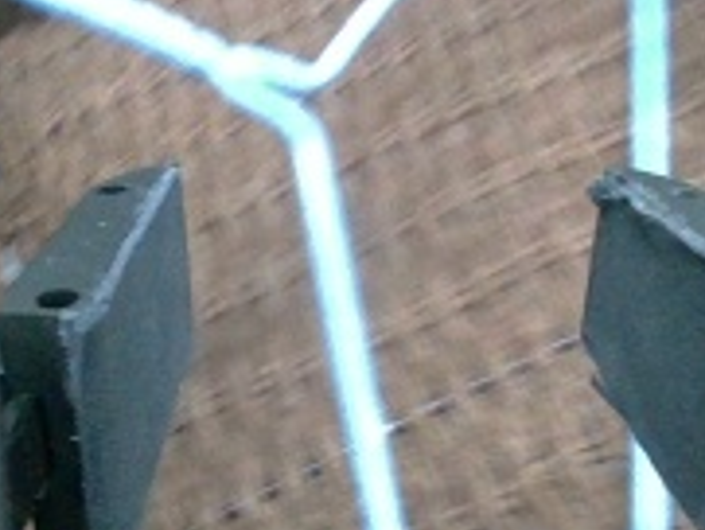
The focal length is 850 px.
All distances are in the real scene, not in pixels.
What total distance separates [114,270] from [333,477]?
0.126 metres

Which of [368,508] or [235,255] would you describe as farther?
[235,255]

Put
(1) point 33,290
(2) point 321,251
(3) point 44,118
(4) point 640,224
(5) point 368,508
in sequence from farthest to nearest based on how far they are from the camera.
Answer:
(3) point 44,118 → (2) point 321,251 → (5) point 368,508 → (4) point 640,224 → (1) point 33,290

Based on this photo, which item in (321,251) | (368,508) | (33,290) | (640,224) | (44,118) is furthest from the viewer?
(44,118)

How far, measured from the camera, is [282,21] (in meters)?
0.259

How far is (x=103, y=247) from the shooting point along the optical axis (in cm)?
9.0

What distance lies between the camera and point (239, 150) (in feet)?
0.791

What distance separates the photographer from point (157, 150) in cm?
24.3

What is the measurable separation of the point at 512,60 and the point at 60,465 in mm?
199

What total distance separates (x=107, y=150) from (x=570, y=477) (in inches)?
6.11

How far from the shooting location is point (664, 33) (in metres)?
0.247

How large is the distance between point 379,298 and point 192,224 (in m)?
0.056

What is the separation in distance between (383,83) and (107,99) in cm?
8.2

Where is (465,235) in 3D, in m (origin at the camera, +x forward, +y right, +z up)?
(0.224, 0.029, 0.007)

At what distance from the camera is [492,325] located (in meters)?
0.213

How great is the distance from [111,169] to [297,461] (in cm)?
10.2

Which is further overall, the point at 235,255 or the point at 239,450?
the point at 235,255

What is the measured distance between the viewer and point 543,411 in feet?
0.664

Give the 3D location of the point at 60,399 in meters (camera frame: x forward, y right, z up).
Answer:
(0.077, -0.027, -0.012)

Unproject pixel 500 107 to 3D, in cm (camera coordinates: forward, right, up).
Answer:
(24.0, 4.1, 4.4)

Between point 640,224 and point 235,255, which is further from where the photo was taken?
point 235,255

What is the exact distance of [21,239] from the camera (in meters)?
0.233

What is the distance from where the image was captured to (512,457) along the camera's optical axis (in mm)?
198
